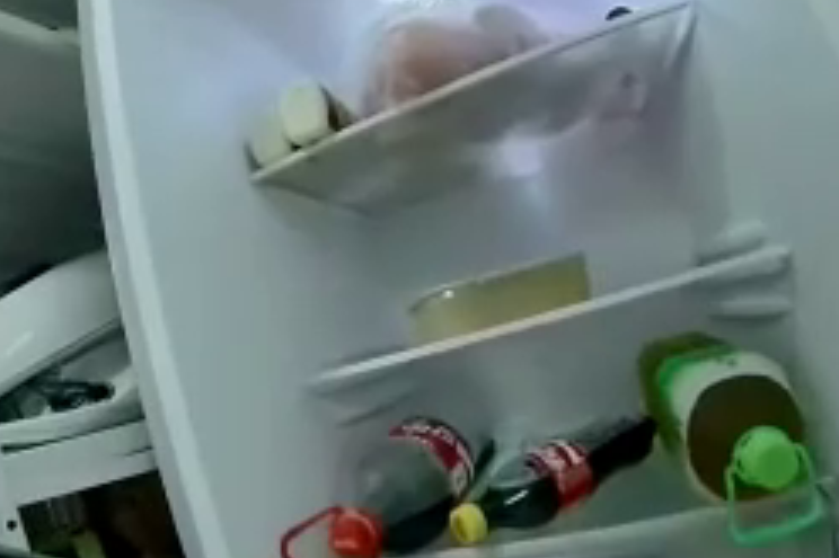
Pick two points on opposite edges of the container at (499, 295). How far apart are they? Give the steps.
Physical size ≈ 16.5 cm
Opposite edges: (410, 321), (591, 278)
Size in the image = √((591 - 410)² + (321 - 278)²) = 186 px
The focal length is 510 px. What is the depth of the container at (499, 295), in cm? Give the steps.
Distance = focal length · physical size / size in the image = 510 · 16.5 / 186 = 45.2 cm
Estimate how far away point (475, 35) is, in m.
0.375
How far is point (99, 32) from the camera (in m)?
0.341
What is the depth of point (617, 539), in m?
0.344
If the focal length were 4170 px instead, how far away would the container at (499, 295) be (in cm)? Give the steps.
Distance = focal length · physical size / size in the image = 4170 · 16.5 / 186 = 369.9 cm
